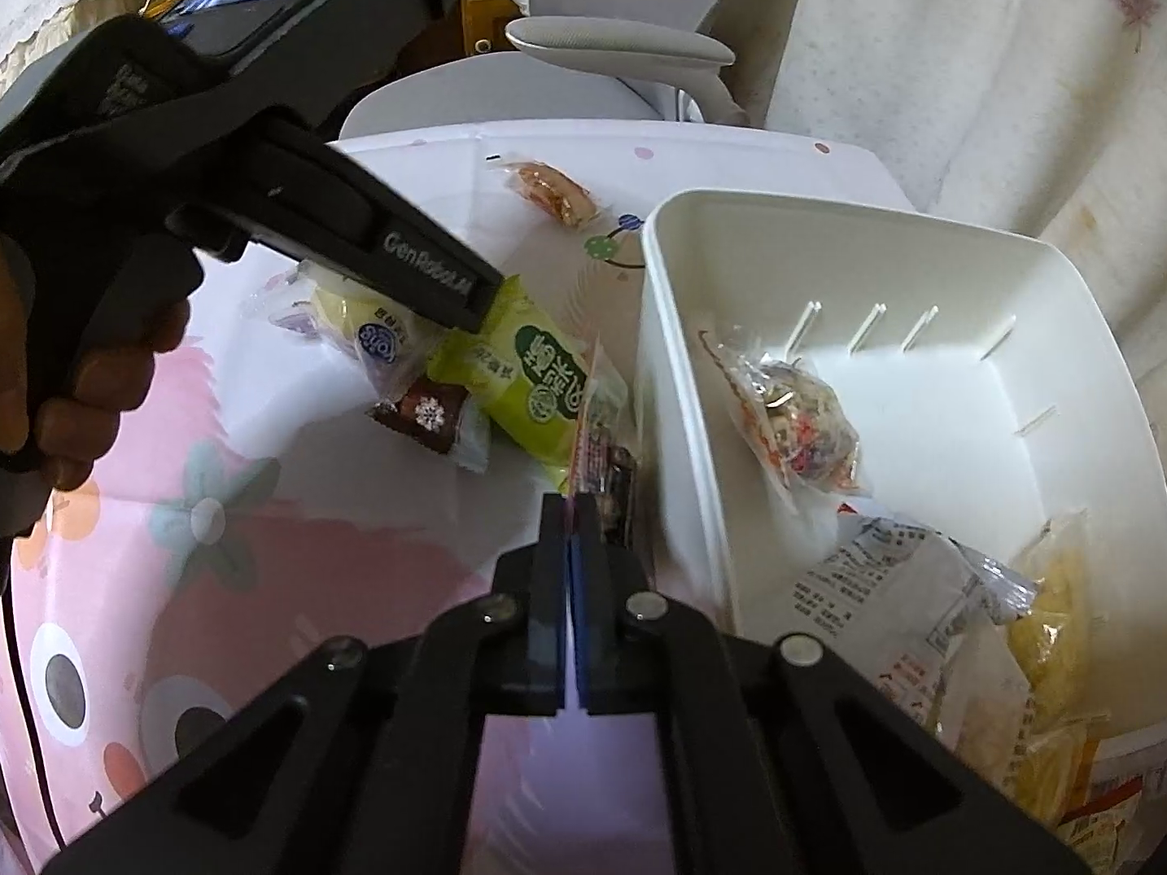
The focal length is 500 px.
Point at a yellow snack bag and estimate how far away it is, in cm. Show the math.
Position in the image: (520, 369)
Edges: (495, 422), (567, 338)
Size in the image = √((567 - 495)² + (422 - 338)²) = 111 px
True size ≈ 3.9 cm
Depth = focal length · true size / size in the image = 500 · 3.9 / 111 = 17.6 cm
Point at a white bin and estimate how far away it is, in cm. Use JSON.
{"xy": [985, 387], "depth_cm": 21.4}
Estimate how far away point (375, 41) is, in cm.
8.6
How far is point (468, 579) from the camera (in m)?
0.170
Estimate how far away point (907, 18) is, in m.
0.254
